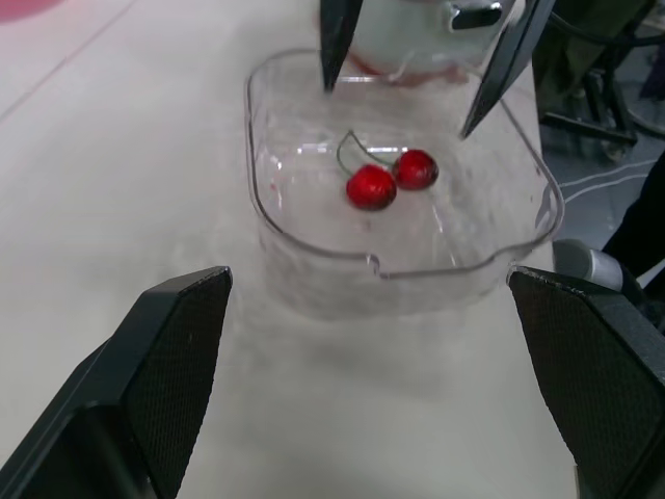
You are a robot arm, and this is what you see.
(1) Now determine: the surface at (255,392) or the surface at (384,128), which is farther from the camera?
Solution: The surface at (384,128)
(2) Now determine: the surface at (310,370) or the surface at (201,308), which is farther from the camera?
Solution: The surface at (310,370)
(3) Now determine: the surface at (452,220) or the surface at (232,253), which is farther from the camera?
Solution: The surface at (452,220)
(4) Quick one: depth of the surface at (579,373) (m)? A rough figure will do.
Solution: 0.07 m
